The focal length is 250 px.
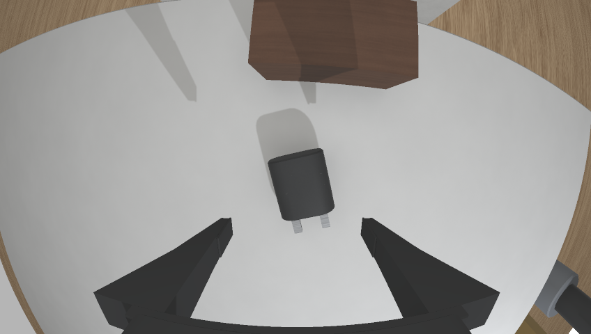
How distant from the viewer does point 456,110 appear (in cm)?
17.8

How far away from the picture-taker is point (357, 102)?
18.2 centimetres

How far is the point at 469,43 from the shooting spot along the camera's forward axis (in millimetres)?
165

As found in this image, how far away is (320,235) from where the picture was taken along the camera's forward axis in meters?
0.204

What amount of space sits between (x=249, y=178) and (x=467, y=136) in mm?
192

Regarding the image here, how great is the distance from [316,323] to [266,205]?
144mm

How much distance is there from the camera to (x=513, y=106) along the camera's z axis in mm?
172

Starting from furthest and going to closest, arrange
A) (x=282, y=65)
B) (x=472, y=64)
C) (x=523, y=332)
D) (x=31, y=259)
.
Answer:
(x=523, y=332), (x=31, y=259), (x=472, y=64), (x=282, y=65)

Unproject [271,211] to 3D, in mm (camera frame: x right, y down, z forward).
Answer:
(-20, 37, 202)

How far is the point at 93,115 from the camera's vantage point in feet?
0.637

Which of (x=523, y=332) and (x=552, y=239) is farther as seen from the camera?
(x=523, y=332)

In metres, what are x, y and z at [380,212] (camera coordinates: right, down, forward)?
(0.072, 0.038, 0.198)

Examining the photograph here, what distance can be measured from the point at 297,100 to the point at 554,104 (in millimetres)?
296

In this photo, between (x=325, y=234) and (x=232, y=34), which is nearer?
(x=232, y=34)

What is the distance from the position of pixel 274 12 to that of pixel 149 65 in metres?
0.137

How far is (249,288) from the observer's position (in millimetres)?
219

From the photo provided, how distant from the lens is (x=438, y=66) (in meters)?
0.172
